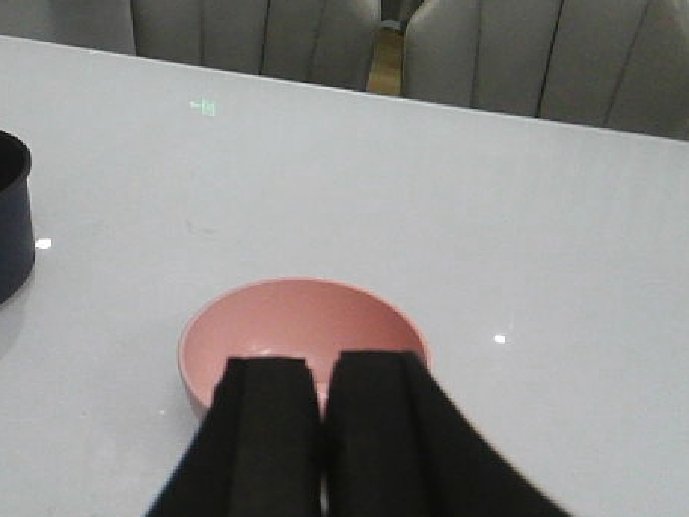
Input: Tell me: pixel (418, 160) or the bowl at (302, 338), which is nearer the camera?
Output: the bowl at (302, 338)
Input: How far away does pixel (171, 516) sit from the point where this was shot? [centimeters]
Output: 8 centimeters
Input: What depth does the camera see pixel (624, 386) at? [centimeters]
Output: 50 centimeters
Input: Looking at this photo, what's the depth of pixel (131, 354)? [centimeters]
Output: 48 centimeters
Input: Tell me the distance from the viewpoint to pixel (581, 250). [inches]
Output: 25 inches
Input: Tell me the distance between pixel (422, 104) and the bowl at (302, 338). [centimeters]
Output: 53 centimeters
